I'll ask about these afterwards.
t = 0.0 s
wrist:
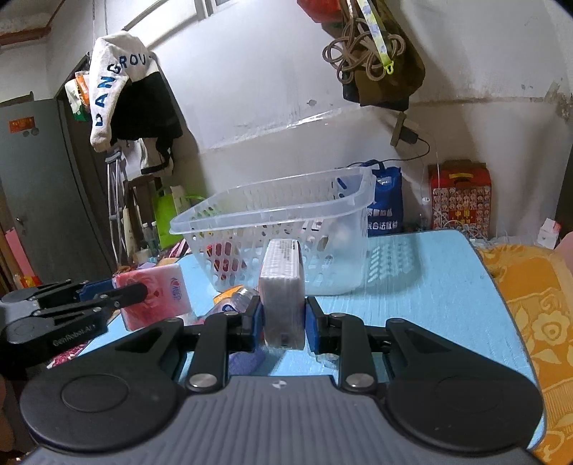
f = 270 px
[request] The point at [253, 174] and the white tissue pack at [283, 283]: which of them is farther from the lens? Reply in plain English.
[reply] Between the point at [253, 174] and the white tissue pack at [283, 283], the more distant from the lens is the point at [253, 174].
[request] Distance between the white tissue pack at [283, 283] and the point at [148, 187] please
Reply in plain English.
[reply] The estimated distance from the point at [148, 187] to the white tissue pack at [283, 283] is 1591 mm.
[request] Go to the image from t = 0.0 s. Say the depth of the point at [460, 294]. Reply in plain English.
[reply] The camera sees the point at [460, 294] at a depth of 261 mm.
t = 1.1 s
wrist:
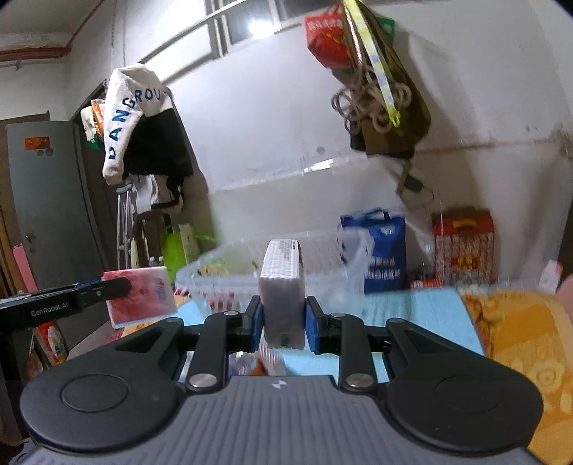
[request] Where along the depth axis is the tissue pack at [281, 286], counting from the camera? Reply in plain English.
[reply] Seen from the camera, the tissue pack at [281, 286] lies at a depth of 117 mm.
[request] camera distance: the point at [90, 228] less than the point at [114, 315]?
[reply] no
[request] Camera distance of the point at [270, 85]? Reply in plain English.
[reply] The z-distance from the camera to the point at [270, 85] is 1050 mm.
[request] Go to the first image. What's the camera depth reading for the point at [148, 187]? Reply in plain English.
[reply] The distance between the lens and the point at [148, 187] is 1442 mm.
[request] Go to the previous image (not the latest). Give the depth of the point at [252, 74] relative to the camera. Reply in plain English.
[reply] Looking through the camera, the point at [252, 74] is about 1003 mm away.
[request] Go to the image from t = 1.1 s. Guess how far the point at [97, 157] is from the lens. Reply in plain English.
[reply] Seen from the camera, the point at [97, 157] lies at a depth of 1947 mm.
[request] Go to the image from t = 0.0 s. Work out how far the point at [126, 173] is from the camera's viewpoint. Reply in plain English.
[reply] Looking through the camera, the point at [126, 173] is about 1551 mm away.
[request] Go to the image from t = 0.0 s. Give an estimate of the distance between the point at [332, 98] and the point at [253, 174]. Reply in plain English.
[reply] The direct distance between the point at [332, 98] and the point at [253, 174] works out to 501 mm.
